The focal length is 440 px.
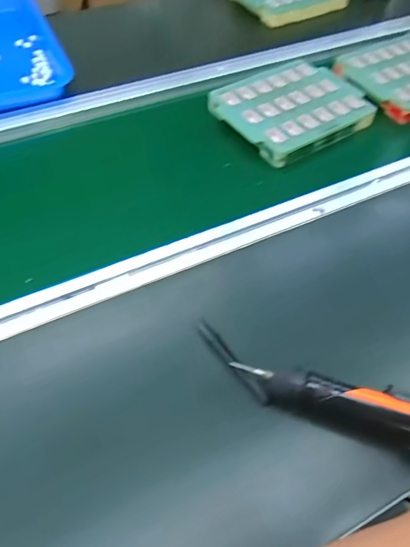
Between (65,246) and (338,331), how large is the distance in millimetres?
445

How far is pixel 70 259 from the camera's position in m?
0.635

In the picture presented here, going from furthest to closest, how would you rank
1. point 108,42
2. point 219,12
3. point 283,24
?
point 108,42 > point 219,12 > point 283,24

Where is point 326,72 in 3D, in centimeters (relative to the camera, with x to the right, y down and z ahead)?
(20.5, -34.0, 73.8)

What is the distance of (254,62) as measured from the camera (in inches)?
30.06

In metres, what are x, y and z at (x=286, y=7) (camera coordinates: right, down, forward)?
(0.160, -0.520, 0.851)

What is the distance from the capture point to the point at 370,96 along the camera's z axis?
704 mm

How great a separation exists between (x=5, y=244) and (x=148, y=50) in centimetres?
89.3

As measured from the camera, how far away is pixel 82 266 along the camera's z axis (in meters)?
0.642

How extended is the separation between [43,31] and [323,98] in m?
0.513

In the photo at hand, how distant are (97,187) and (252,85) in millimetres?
300

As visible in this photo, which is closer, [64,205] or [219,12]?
[64,205]

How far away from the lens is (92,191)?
638 mm

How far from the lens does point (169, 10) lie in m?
1.180

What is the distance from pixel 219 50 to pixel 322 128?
2.201 feet

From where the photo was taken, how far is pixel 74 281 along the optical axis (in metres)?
0.491

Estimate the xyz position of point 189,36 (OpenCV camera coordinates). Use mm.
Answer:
(-43, -647, 1187)

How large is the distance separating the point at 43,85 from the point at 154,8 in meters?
0.642

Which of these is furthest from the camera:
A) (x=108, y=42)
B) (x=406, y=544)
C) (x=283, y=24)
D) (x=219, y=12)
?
(x=108, y=42)

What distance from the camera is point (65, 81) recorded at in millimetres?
704

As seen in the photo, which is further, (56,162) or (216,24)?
(216,24)

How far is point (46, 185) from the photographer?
2.009ft
